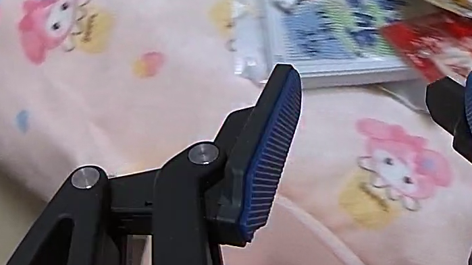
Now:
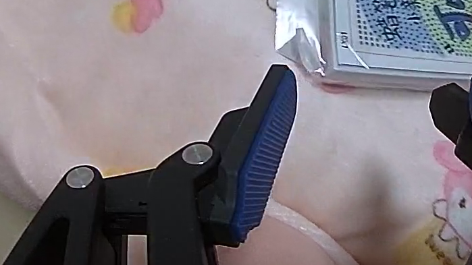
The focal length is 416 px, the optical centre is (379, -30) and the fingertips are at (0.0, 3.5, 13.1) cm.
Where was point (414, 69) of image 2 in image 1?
[332, 71]
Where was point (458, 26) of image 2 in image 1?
[366, 38]
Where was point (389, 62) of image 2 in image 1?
[313, 69]
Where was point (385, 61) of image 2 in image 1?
[310, 69]
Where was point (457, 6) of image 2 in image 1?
[365, 25]
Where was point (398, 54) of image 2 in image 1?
[319, 63]
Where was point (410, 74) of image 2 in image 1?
[329, 75]
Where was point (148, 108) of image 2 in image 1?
[162, 120]
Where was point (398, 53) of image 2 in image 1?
[319, 63]
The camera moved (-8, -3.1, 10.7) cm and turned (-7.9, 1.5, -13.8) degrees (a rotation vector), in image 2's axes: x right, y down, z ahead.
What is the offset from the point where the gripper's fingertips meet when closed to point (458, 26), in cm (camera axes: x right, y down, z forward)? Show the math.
Same point in image 1: (366, 38)
Lens distortion: small
With the camera's turn undone = (366, 38) rotated by (7.9, -1.5, 13.8) degrees = (347, -26)
Disparity in x = 347 - 458 = -111 px
Pixels from centre = 347 - 379 = -32 px
Depth = (focal length * move right - pixels from centre * move ahead) / disparity = (416 * (-8) - (-32) * 10.7) / (-111) = (-3328 - (-342.4)) / (-111) = -2985.6 / (-111) = 26.9 cm
Right of the camera = (x - centre x) * depth / focal length = (458 - 379) * 26.9 / 416 = 5.1 cm
Down from the camera = (y - centre y) * depth / focal length = (26 - (-30)) * 26.9 / 416 = 3.6 cm
From the fingertips = (right, down, depth) - fingertips = (5.1, 3.6, 26.9) - (0.0, 3.5, 13.1) = (5.1, 0.1, 13.8) cm
Between the fingers? no
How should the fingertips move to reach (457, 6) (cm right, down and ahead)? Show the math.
Same point in image 1: (365, 25)
Lens distortion: small
With the camera's turn undone = (365, 25) rotated by (7.9, -1.5, 13.8) degrees = (349, -38)
Disparity in x = 349 - 457 = -108 px
Pixels from centre = 349 - 379 = -30 px
Depth = (focal length * move right - pixels from centre * move ahead) / disparity = (416 * (-8) - (-30) * 10.7) / (-108) = (-3328 - (-321)) / (-108) = -3007 / (-108) = 27.8 cm
Right of the camera = (x - centre x) * depth / focal length = (457 - 379) * 27.8 / 416 = 5.2 cm
Down from the camera = (y - centre y) * depth / focal length = (6 - (-30)) * 27.8 / 416 = 2.4 cm
From the fingertips = (right, down, depth) - fingertips = (5.2, 2.4, 27.8) - (0.0, 3.5, 13.1) = (5.2, -1.1, 14.7) cm
Between the fingers? no
